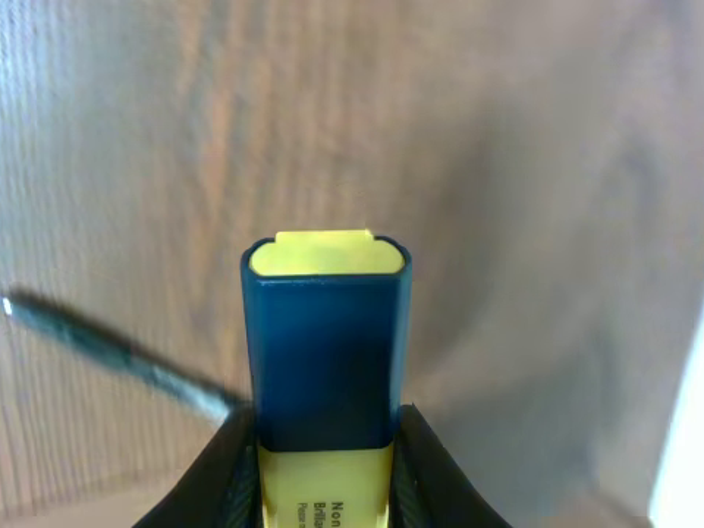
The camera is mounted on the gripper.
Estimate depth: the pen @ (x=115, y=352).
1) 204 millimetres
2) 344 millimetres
1)
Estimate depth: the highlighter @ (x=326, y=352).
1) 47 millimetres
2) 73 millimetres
2)
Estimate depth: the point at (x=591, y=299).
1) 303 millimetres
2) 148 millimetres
1)
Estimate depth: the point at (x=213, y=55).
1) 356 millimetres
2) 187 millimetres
2)
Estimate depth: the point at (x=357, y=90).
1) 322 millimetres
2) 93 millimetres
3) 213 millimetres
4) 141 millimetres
3)
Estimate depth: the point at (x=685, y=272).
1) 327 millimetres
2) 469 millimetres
1)
